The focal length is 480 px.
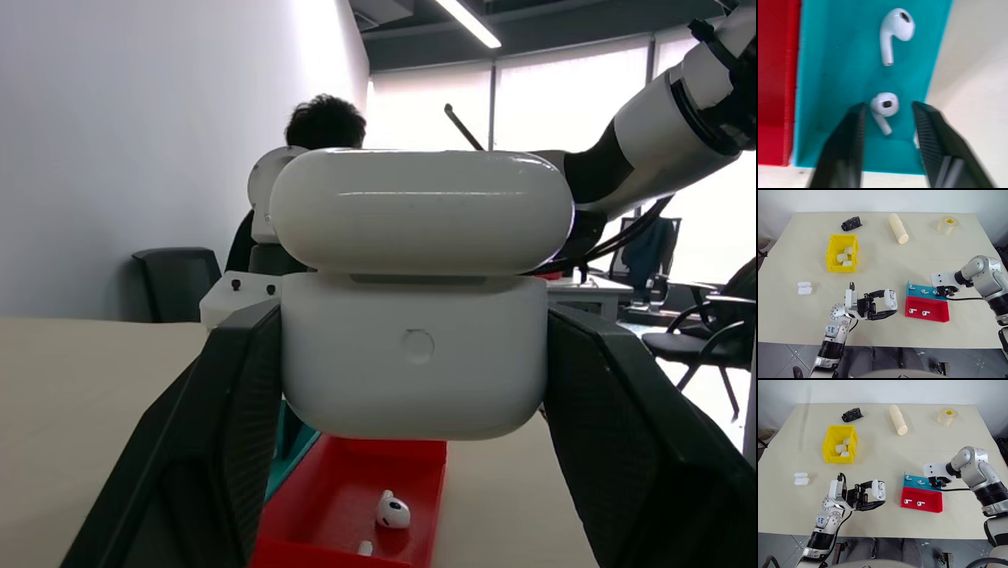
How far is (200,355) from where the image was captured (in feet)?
0.240

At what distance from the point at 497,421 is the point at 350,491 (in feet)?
0.914

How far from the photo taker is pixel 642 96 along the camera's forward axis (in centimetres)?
32.4

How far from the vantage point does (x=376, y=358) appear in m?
0.086

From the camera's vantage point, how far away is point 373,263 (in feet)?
0.273

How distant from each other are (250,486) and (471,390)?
0.131 ft

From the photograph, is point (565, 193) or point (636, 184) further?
point (636, 184)

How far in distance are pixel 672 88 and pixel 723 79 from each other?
28mm

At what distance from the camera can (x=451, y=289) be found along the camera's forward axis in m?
0.088

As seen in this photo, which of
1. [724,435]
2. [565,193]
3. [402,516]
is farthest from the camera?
[402,516]

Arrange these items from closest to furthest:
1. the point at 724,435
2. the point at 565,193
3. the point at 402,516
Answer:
the point at 724,435
the point at 565,193
the point at 402,516

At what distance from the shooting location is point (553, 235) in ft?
0.262

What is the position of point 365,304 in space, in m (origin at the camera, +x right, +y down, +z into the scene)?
(-0.002, 0.004, 0.087)

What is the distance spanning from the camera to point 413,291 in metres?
0.088

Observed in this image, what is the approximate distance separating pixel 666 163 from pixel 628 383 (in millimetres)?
314

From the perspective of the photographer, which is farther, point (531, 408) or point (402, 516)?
point (402, 516)

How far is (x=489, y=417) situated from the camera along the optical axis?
0.277 ft

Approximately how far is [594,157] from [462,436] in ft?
1.061

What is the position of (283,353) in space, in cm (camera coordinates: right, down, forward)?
(-1.8, 1.3, 9.1)

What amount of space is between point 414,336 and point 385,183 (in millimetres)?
28

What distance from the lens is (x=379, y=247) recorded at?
81mm

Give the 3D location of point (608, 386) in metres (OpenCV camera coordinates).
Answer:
(0.034, 0.015, 0.070)

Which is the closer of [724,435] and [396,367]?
[724,435]
